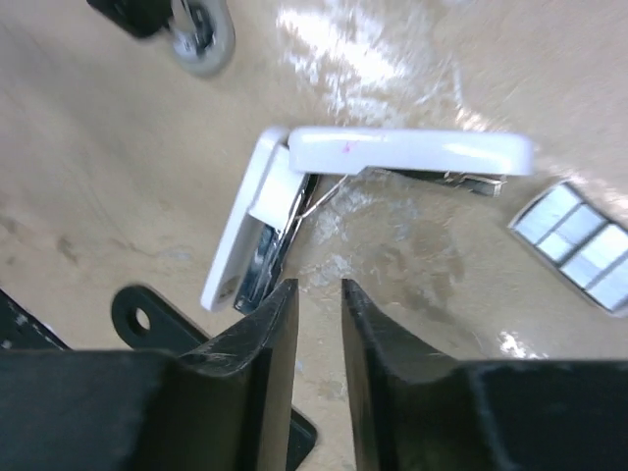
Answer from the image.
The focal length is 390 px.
Operator: Distance of the spot at pixel x=382, y=35 from the lens? Answer in centimeters. A rough figure will do. Reply in plain English.
Robot: Along the camera's viewing axis, the spot at pixel x=382, y=35 is 18 centimeters out.
Operator: Distance of the spot at pixel x=443, y=340 from the lens? Answer in centimeters. A rough figure will do. Reply in plain English.
Robot: Along the camera's viewing axis, the spot at pixel x=443, y=340 is 19 centimeters out.
Operator: Distance of the spot at pixel x=383, y=309 from the lens? Answer in centimeters. A rough figure will do. Reply in plain English.
Robot: Along the camera's viewing axis, the spot at pixel x=383, y=309 is 20 centimeters out.
Operator: Distance of the spot at pixel x=282, y=329 from the lens? Answer in centimeters. A rough figure will do. Reply in plain English.
Robot: Along the camera's viewing axis, the spot at pixel x=282, y=329 is 11 centimeters out.
Operator: Distance of the spot at pixel x=487, y=148 from the lens? Answer in centimeters. A rough figure will do. Reply in plain English.
Robot: Along the camera's viewing axis, the spot at pixel x=487, y=148 is 15 centimeters out.
Operator: Distance of the spot at pixel x=139, y=221 from the lens? Answer in centimeters. A rough figure will do. Reply in plain English.
Robot: Along the camera's viewing axis, the spot at pixel x=139, y=221 is 24 centimeters out.
Operator: Give me the range from the camera to the spot at pixel x=66, y=151. Answer in centimeters. A rough figure will do. Reply in plain English.
Robot: The camera is separated from the spot at pixel x=66, y=151 by 25 centimeters.
Operator: Kindly provide the distance between the spot at pixel x=382, y=35 and the spot at pixel x=443, y=340. Answer in centimeters. A rough figure will do. Reply in plain English.
Robot: The spot at pixel x=443, y=340 lies at a distance from the spot at pixel x=382, y=35 of about 15 centimeters.
